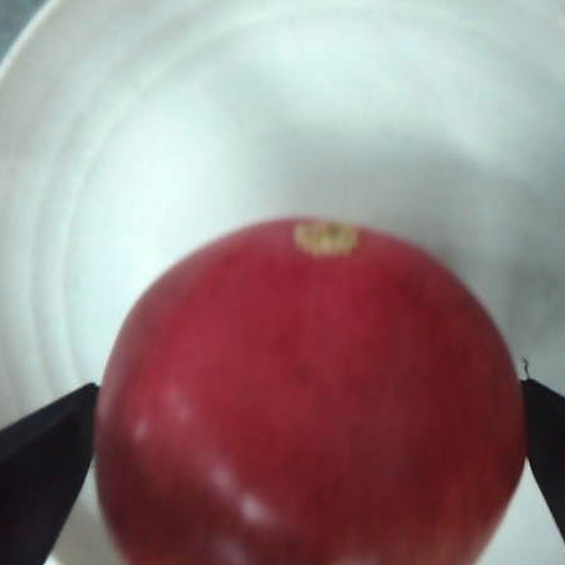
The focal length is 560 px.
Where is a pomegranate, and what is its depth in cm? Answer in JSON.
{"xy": [312, 393], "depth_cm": 7.7}
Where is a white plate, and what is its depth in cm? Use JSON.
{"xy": [153, 119], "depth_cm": 14.2}
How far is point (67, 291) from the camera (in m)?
0.152
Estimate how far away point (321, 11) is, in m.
0.124
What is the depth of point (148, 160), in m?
0.143
